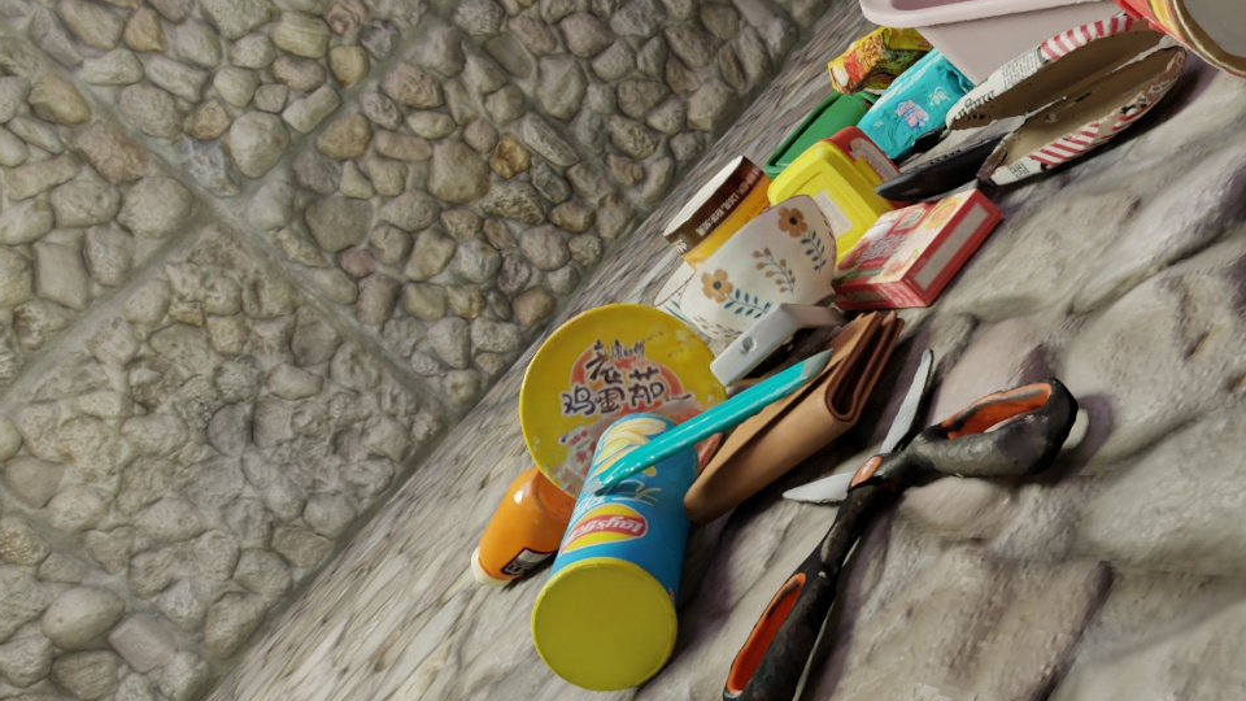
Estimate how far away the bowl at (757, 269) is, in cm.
77.4
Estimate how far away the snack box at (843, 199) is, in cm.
88.9
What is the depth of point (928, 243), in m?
0.752
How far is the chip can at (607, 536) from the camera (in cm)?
68.0
